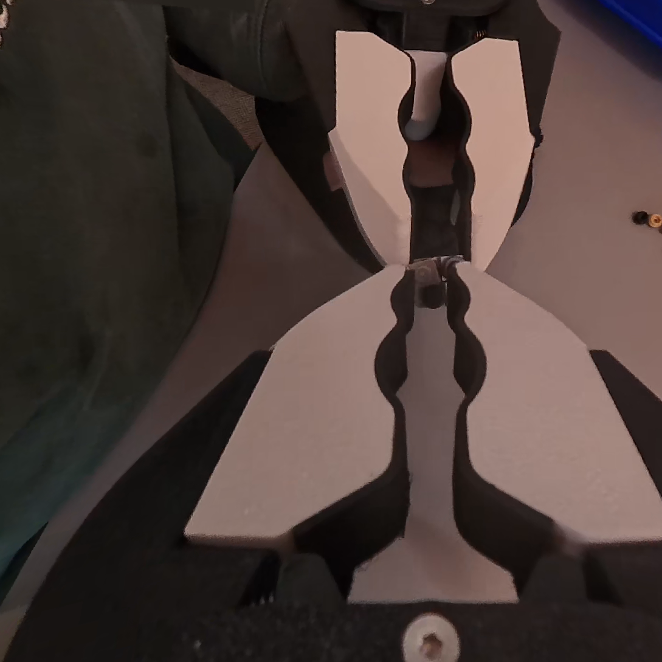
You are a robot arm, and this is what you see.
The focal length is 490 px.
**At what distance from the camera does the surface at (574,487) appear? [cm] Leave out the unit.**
6.5

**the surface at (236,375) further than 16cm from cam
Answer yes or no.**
No.

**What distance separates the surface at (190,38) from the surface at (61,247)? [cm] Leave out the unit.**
16.5

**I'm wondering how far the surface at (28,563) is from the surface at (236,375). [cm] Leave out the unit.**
27.8

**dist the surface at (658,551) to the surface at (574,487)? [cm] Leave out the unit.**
1.2

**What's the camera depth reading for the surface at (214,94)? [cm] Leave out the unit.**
37.0

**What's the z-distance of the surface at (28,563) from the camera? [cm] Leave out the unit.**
30.9

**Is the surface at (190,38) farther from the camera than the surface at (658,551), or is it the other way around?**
surface at (190,38)

